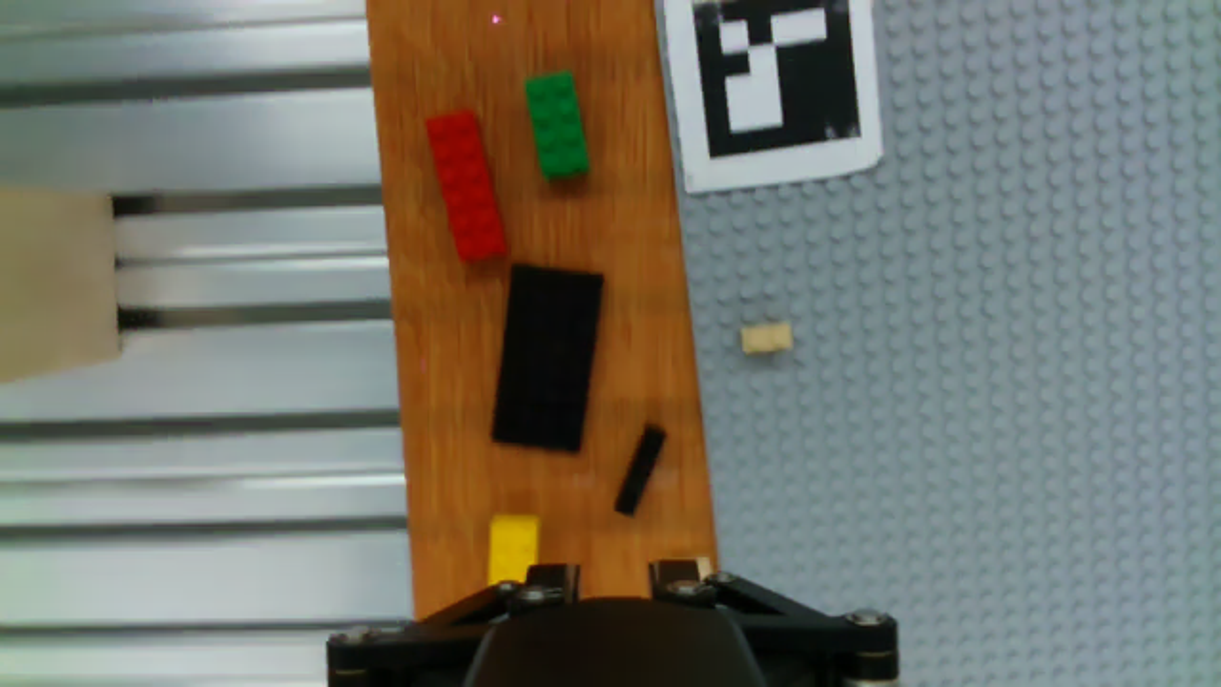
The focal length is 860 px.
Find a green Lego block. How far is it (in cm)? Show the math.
Pixel: (548, 88)
Opposite edges: (547, 74), (566, 176)
Apparent size = sqrt((566 - 547)**2 + (176 - 74)**2) = 104 px
Real size ~ 3.3 cm
Distance = focal length * real size / apparent size = 860 * 3.3 / 104 = 27.3 cm
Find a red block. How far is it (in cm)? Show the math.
Pixel: (460, 159)
Opposite edges: (449, 115), (483, 258)
Apparent size = sqrt((483 - 449)**2 + (258 - 115)**2) = 147 px
Real size ~ 4.8 cm
Distance = focal length * real size / apparent size = 860 * 4.8 / 147 = 28.1 cm
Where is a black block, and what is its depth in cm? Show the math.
Pixel: (554, 294)
Opposite edges: (537, 445), (558, 269)
Apparent size = sqrt((558 - 537)**2 + (445 - 269)**2) = 177 px
Real size ~ 6.2 cm
Distance = focal length * real size / apparent size = 860 * 6.2 / 177 = 30.1 cm
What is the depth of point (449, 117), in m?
0.284
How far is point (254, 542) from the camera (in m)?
0.317
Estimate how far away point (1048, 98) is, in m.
0.283
